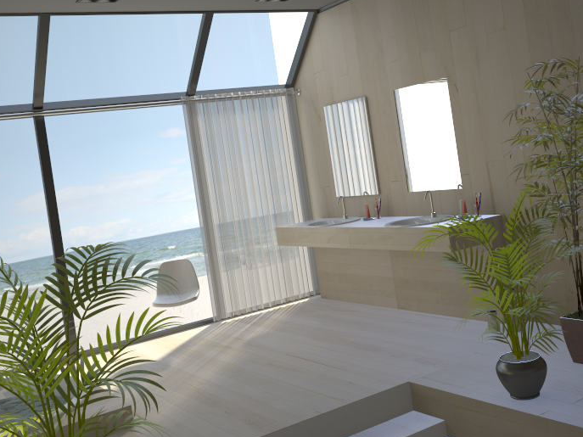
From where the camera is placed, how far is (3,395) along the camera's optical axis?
546cm

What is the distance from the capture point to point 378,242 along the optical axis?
5.86 meters

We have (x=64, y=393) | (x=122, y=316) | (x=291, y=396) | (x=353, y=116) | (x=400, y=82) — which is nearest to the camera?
(x=64, y=393)

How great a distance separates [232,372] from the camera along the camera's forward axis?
528cm

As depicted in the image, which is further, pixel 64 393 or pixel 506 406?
pixel 506 406

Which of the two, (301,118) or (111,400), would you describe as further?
(301,118)

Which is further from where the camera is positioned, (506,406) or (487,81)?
(487,81)

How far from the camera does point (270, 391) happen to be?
15.4 feet

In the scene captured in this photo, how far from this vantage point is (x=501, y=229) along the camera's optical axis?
5420 mm

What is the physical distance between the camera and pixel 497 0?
5.09 m

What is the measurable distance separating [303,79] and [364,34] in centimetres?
110

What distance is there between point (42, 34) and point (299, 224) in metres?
2.83

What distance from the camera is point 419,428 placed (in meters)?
4.17

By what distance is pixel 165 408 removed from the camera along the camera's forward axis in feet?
15.4

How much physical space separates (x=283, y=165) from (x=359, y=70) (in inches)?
51.7

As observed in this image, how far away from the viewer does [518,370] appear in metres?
3.79

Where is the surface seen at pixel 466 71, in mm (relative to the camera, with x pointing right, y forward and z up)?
(1298, 5466, 1089)

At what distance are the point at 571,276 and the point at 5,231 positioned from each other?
44.1 feet

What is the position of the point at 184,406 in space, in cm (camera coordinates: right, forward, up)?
(-64, 469, -113)

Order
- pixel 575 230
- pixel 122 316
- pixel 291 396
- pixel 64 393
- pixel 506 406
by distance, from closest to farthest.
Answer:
pixel 64 393 → pixel 506 406 → pixel 575 230 → pixel 291 396 → pixel 122 316

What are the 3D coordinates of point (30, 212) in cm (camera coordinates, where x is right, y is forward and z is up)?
(-550, 1614, 14)

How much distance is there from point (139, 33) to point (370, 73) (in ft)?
37.7

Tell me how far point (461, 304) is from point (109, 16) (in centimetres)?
1313
